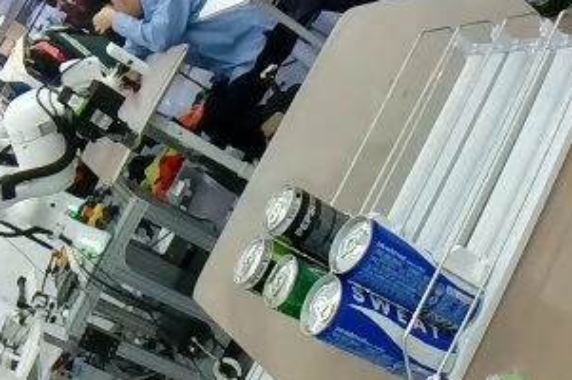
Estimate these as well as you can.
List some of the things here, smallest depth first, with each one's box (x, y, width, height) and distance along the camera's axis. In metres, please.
1. blue soda can: [300, 274, 156, 104]; 0.527 m
2. blue soda can: [329, 217, 146, 112]; 0.531 m
3. green soda can: [262, 255, 65, 64]; 0.604 m
4. black soda can: [264, 186, 86, 80]; 0.665 m

